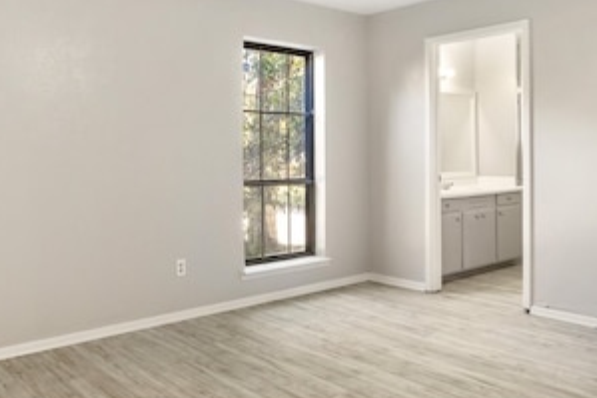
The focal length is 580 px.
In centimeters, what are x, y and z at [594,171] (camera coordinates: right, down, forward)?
(212, -22, 431)

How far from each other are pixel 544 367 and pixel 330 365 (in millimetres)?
1244

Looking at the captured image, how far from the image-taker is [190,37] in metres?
4.32

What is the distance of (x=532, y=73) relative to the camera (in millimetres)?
4533

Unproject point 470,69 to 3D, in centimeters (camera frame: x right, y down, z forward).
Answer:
(215, -166, 734)

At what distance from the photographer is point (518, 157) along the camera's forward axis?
23.6ft

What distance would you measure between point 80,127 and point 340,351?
2.26m

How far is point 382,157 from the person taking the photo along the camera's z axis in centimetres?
564

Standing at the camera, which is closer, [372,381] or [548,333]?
[372,381]

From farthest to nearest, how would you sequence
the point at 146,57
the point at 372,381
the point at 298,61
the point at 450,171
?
the point at 450,171 > the point at 298,61 > the point at 146,57 > the point at 372,381

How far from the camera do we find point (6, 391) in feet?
10.2

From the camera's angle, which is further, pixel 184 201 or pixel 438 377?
pixel 184 201

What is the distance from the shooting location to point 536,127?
15.0 ft

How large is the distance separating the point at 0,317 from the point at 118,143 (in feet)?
4.40

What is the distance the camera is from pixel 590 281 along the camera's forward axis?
439cm

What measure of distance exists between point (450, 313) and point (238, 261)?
67.8 inches

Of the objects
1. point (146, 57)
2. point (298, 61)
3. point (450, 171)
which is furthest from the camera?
point (450, 171)

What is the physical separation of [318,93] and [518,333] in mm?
2588

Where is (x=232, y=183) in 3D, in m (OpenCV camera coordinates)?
(-0.54, -0.14, 4.66)

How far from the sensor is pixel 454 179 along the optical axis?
710cm

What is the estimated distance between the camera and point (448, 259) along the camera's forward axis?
569 centimetres

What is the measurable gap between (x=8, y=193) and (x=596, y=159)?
159 inches

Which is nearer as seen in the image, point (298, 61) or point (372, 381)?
point (372, 381)
